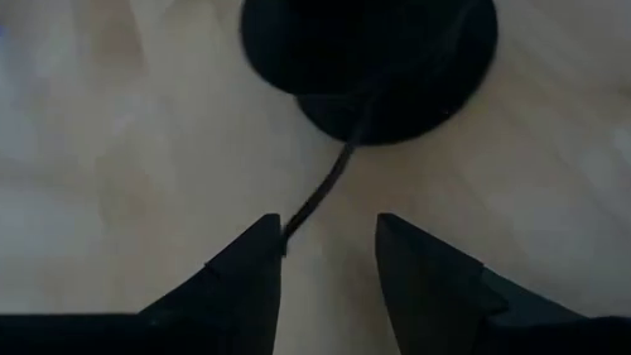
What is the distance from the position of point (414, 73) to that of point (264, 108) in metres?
0.07

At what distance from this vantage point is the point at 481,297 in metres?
0.07

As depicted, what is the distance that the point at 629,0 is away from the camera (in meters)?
0.11

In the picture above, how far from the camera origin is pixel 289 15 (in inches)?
4.49

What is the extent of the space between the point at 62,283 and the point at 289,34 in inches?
6.33

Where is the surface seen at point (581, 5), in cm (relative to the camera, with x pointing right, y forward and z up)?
(7.3, 11.5, 4.7)

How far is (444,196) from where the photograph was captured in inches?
4.62

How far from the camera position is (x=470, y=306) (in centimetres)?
6.3

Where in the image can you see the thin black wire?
[332, 172]

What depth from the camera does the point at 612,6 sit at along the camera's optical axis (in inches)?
4.37

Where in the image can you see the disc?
(394, 85)

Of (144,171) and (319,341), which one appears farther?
(144,171)

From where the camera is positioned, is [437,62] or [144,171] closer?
[437,62]

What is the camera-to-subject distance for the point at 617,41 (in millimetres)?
108

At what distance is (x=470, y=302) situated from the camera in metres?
0.06

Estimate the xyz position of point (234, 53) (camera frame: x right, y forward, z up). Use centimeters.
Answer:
(-3.6, 17.6, 5.4)

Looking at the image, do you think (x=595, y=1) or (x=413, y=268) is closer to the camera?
(x=413, y=268)

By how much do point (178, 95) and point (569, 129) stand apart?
0.15 m

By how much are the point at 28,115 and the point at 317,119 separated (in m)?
0.22
